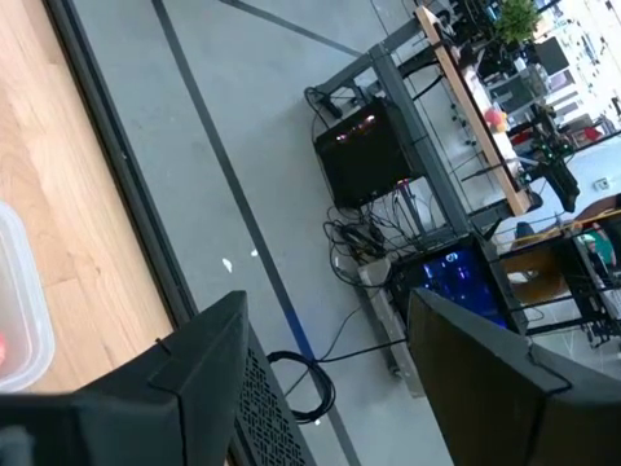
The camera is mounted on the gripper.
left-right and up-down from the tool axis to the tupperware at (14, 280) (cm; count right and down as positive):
(-18.0, 6.1)
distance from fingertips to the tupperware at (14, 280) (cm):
23.4
